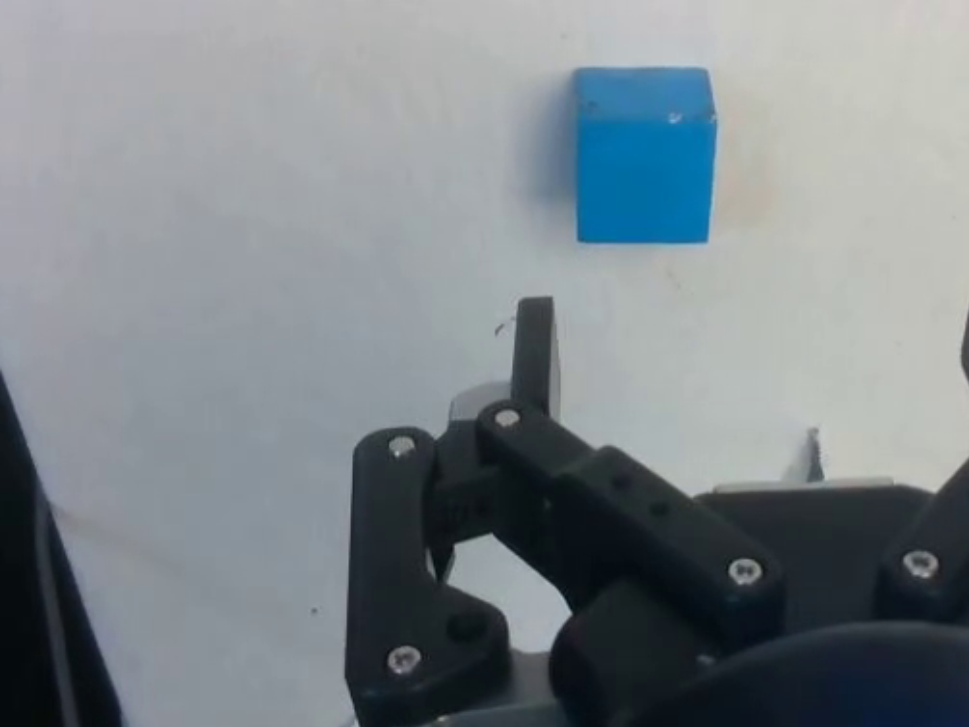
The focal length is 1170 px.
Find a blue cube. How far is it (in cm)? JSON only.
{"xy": [646, 157], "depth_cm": 42.4}
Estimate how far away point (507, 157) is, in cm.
47.6
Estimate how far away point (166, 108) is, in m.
0.463
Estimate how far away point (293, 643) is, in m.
0.655
